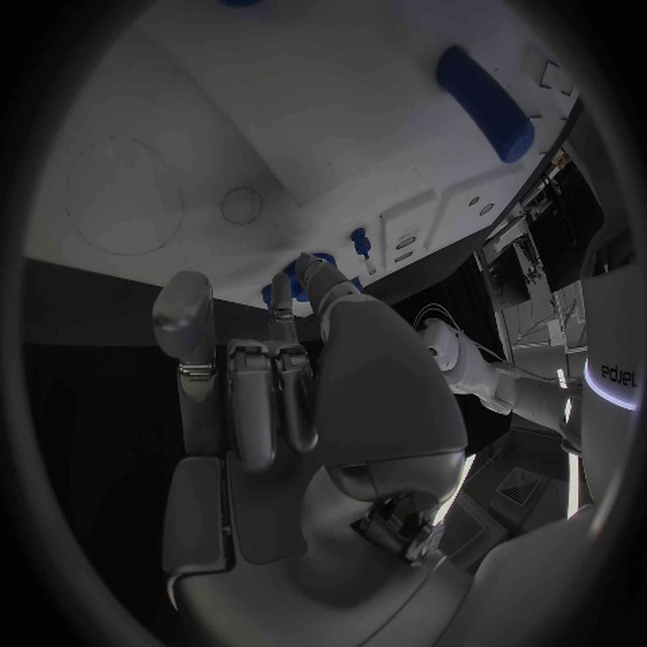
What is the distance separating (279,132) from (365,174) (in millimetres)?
66

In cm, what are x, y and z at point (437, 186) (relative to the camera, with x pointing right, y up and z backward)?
(10.0, 9.2, -11.6)

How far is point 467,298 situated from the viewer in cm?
108.2

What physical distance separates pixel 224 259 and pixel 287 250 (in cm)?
5.0

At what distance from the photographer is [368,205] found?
0.122 m

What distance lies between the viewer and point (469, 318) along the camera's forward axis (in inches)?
40.97

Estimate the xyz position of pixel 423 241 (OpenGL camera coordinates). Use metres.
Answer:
(0.137, 0.084, -0.204)

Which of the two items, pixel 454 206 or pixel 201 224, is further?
pixel 454 206

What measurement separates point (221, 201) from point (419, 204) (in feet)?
0.473

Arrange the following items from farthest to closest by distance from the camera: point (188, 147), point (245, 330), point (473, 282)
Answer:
point (473, 282)
point (245, 330)
point (188, 147)

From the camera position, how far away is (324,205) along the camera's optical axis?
0.109 meters

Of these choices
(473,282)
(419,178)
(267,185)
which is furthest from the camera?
(473,282)

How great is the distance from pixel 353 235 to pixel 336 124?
0.327ft

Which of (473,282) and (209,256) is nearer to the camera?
(209,256)

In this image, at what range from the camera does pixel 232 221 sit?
92 millimetres

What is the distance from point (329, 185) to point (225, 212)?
0.185ft

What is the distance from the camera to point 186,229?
80mm

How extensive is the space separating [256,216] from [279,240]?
3.0cm

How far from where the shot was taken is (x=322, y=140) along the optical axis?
5.6cm

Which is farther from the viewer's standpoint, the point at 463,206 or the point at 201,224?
the point at 463,206

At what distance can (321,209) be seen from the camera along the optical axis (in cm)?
11.2

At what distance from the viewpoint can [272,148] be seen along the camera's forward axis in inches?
2.09

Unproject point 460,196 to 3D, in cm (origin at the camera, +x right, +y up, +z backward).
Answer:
(12.8, 9.2, -11.9)
